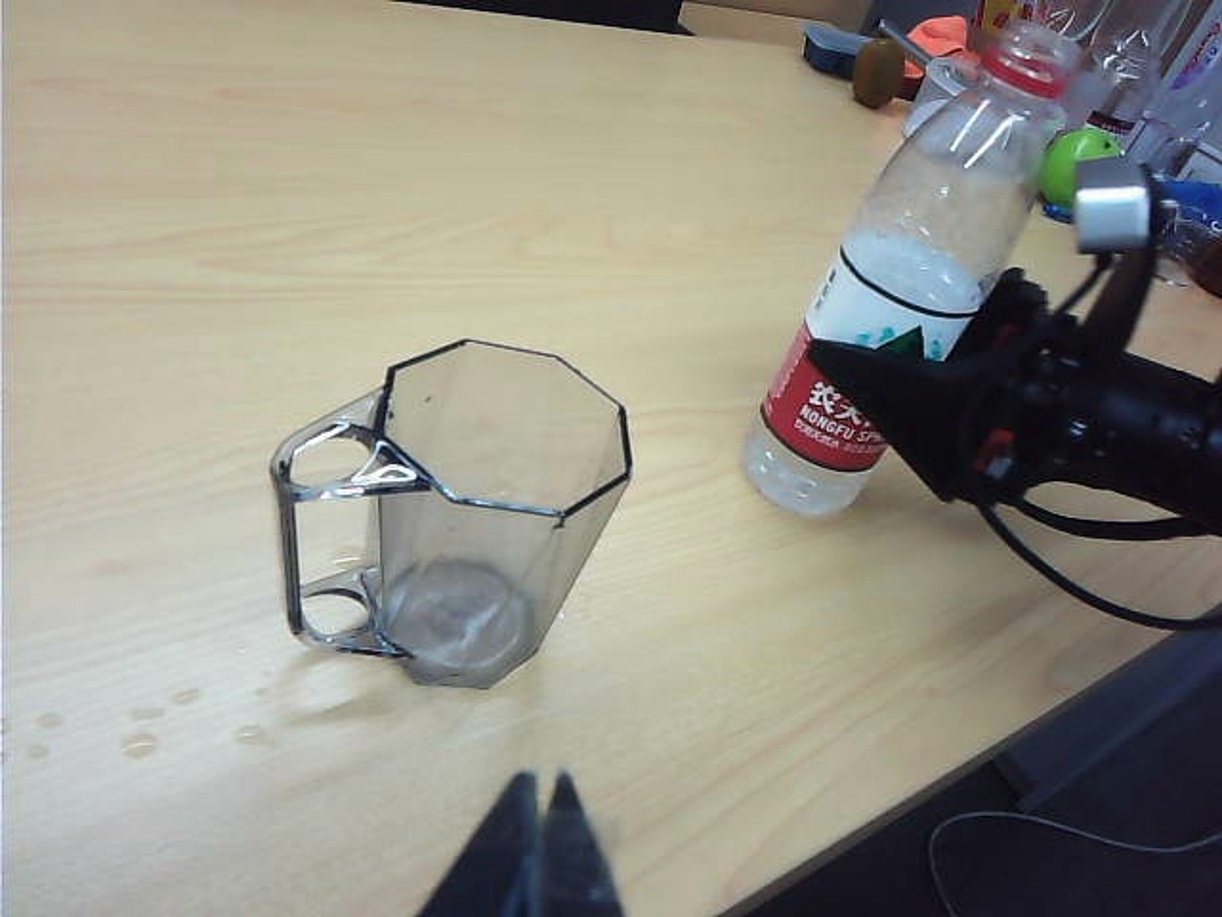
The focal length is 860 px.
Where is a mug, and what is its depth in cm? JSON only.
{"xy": [487, 516], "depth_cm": 24.8}
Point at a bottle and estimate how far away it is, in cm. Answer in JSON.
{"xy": [917, 211], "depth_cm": 34.7}
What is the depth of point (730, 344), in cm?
56.4
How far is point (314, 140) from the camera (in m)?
0.61
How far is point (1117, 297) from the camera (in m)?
0.34
